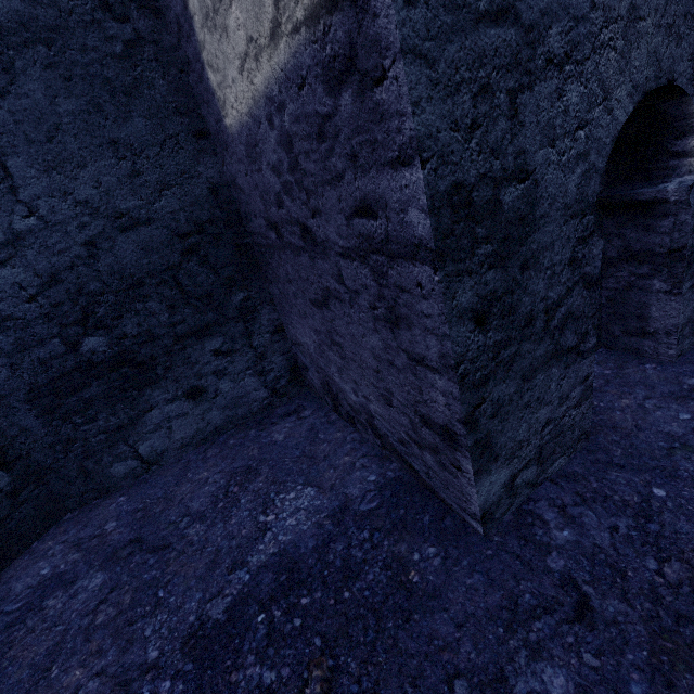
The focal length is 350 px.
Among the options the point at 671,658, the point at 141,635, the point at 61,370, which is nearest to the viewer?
the point at 671,658

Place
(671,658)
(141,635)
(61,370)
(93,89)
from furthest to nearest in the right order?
(61,370) → (93,89) → (141,635) → (671,658)

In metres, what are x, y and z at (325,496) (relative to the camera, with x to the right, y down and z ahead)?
(-0.15, 1.09, 2.54)

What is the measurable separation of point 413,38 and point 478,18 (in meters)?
0.30

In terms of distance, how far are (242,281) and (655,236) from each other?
340 centimetres

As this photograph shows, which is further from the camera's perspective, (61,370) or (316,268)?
(61,370)

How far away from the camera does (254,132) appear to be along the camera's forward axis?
7.26 ft

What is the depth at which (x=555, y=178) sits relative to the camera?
1555mm

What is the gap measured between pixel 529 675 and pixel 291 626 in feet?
3.67

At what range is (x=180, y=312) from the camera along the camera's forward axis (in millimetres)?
3197

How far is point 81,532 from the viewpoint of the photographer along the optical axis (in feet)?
9.46

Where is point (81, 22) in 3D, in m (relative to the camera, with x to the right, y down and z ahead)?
(-1.88, -2.30, 2.46)

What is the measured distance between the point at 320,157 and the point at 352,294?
0.72m

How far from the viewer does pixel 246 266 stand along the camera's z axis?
3.38m

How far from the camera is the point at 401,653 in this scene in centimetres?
159

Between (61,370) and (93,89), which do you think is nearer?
(93,89)

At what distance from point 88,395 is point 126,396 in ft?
0.92

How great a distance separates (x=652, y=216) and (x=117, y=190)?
4060 millimetres

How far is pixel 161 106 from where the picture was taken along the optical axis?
2779mm

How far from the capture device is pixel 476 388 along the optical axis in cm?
162

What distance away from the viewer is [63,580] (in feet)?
8.16

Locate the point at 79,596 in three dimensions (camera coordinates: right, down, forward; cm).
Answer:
(-179, 168, 233)

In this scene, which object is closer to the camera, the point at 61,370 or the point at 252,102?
the point at 252,102
